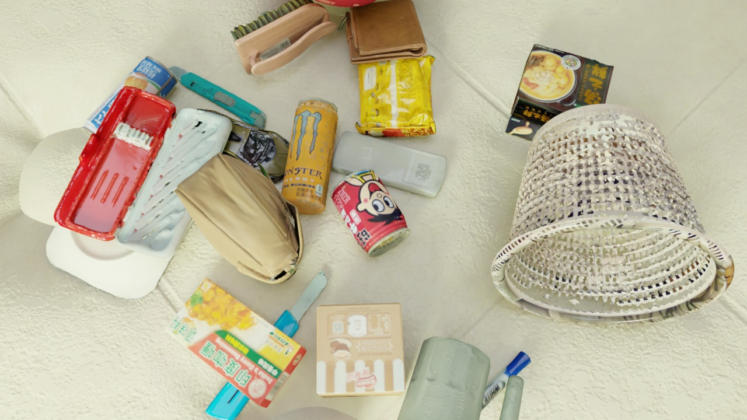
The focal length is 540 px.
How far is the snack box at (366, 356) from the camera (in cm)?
60.1
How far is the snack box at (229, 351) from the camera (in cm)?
62.0
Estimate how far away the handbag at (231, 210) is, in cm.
59.6
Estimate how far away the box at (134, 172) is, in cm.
66.7
